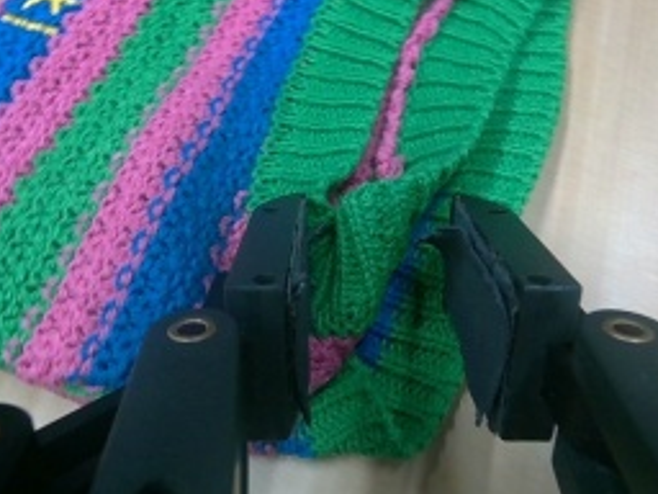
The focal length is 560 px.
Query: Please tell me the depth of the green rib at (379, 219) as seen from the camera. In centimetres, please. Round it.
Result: Depth: 10 cm.
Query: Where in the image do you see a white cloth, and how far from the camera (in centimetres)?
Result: This image doesn't seem to have a white cloth in it.
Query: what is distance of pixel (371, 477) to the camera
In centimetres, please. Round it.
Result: Its depth is about 10 cm.
